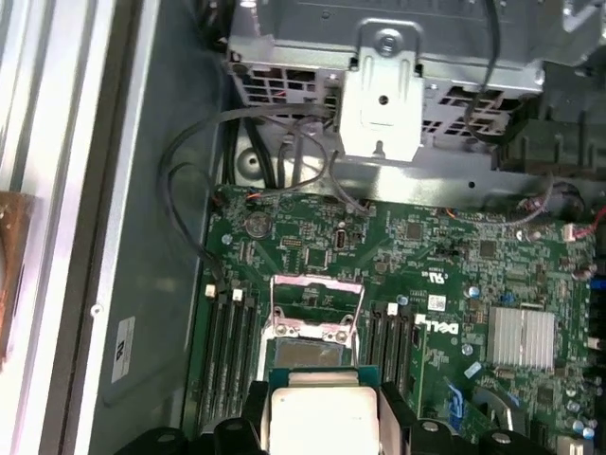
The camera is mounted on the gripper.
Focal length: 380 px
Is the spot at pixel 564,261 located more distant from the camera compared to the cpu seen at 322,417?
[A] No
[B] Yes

B

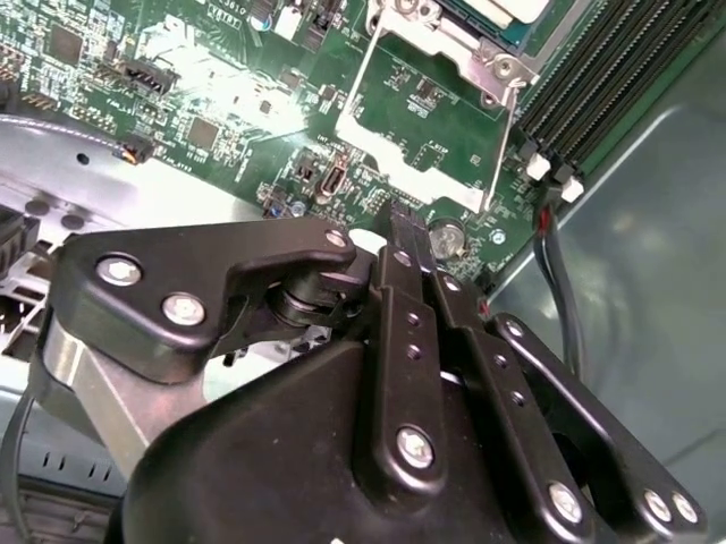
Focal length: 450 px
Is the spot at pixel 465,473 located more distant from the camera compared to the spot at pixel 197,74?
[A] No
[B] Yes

A

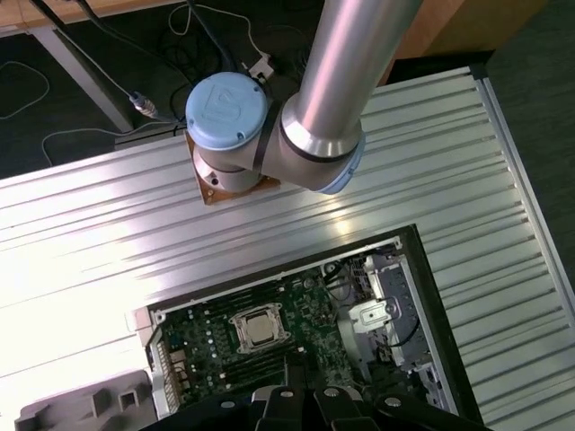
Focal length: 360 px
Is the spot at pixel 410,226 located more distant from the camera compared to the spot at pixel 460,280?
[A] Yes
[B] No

B

